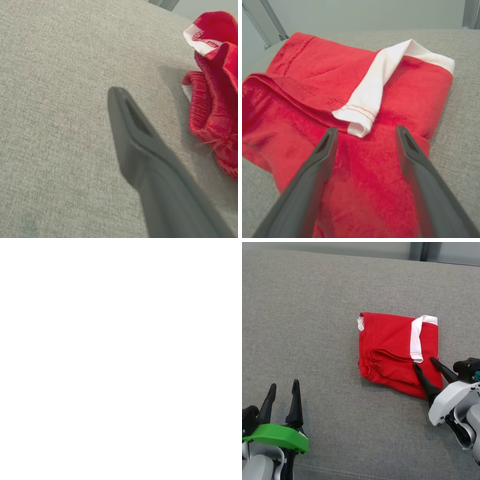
z offset the spot at pixel (193, 60) from the spot at pixel (77, 123)	13.5 centimeters
the spot at pixel (15, 167) / the spot at pixel (105, 36) distance	17.1 centimeters
closer to camera (the spot at pixel (92, 35) vs the spot at pixel (70, 159))	the spot at pixel (70, 159)
camera-to-spot at pixel (105, 36) distance	28.8 centimeters
the spot at pixel (195, 159) distance to camera	23.8 centimeters
measured depth of the spot at pixel (15, 167)	16.5 centimeters
3D distance between the spot at pixel (193, 60) and the spot at pixel (195, 159)	13.9 centimeters
the spot at pixel (77, 123)–the spot at pixel (70, 159) distance	2.9 centimeters
